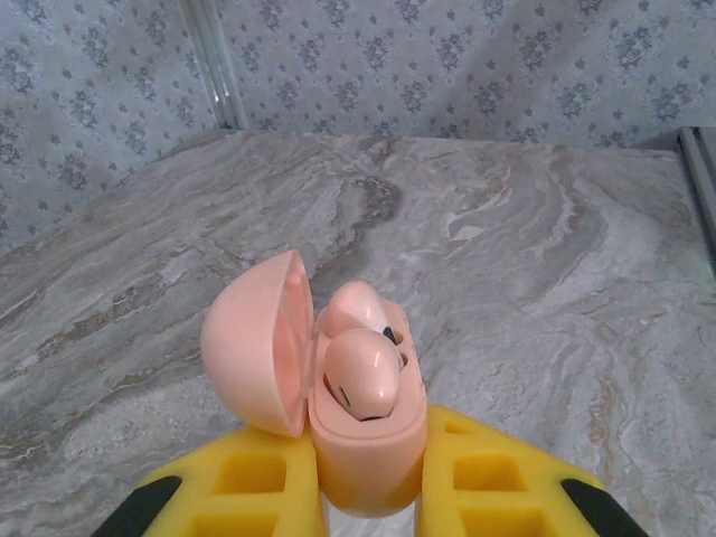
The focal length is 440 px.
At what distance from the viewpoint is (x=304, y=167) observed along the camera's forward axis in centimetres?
59.8

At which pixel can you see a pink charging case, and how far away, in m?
[369, 448], 0.066 m

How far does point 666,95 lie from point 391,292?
473 millimetres

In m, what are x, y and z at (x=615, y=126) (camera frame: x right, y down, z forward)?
(0.349, -0.196, 0.600)

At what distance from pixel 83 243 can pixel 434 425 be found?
1.784 ft

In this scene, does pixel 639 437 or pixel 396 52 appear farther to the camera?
pixel 396 52

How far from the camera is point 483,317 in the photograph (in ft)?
1.13

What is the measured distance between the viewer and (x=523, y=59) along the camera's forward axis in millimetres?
596

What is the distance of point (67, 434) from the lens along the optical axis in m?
0.30

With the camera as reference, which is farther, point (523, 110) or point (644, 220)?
point (523, 110)

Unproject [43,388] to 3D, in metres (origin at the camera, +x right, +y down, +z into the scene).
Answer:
(-0.246, 0.092, 0.333)

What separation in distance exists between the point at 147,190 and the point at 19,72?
0.19m

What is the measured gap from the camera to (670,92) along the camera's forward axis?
55.3cm

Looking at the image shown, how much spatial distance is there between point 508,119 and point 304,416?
26.28 inches

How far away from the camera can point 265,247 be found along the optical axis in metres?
0.45

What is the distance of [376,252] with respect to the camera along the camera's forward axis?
0.43 meters

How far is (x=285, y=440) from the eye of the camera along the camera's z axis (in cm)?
7.1

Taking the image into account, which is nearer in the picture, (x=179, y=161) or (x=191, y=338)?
(x=191, y=338)
